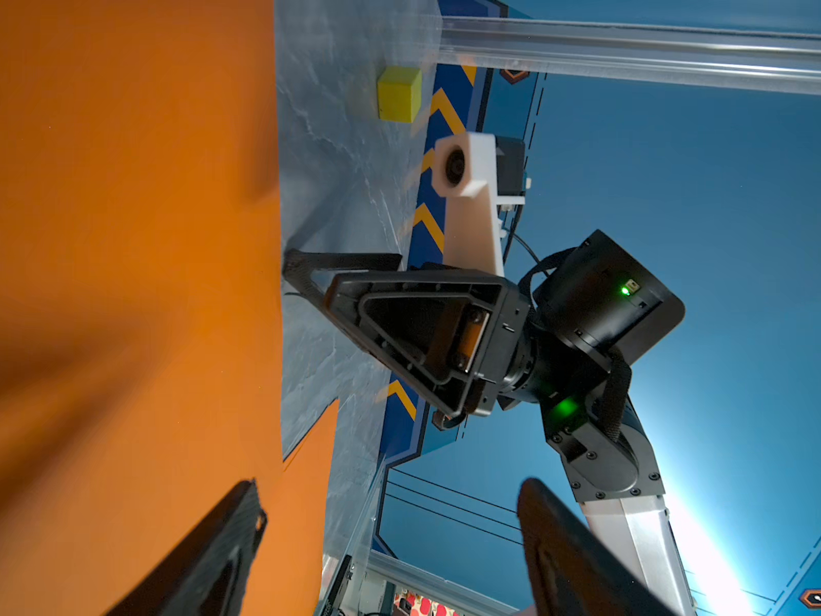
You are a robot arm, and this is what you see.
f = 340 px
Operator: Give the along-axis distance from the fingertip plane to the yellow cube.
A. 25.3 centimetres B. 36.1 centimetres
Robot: A
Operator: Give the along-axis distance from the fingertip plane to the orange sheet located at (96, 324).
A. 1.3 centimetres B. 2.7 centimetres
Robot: B
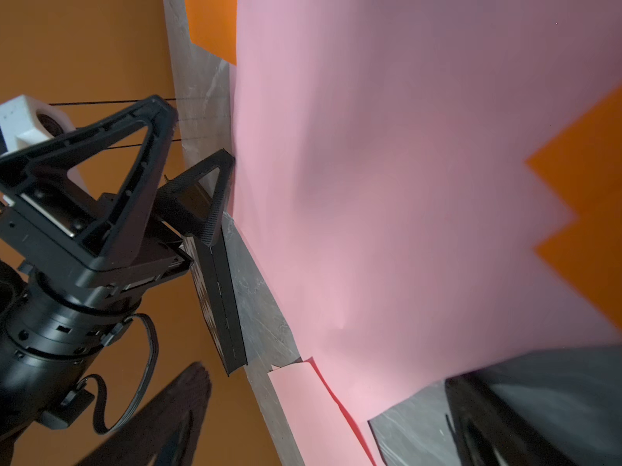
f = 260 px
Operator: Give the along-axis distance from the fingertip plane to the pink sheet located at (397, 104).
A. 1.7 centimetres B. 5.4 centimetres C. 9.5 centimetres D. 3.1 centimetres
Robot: D
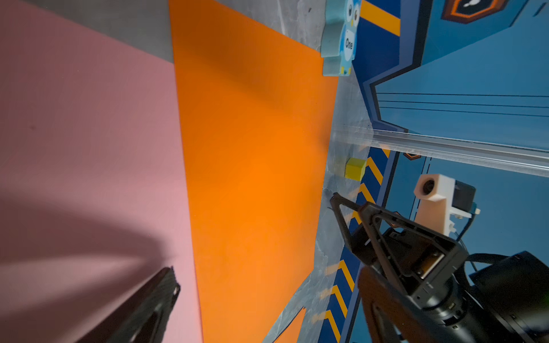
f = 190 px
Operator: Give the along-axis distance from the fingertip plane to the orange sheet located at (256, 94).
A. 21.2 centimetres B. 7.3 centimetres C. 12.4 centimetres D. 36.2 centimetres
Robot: B
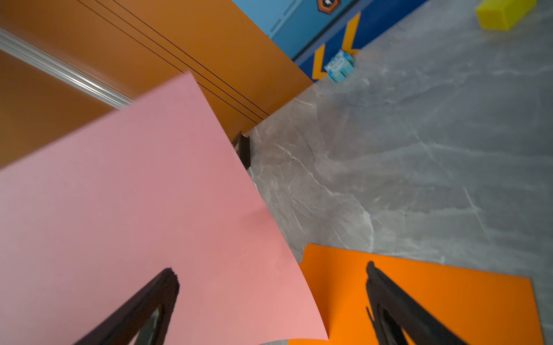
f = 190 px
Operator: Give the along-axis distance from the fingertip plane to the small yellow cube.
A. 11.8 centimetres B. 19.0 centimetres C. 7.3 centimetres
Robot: B
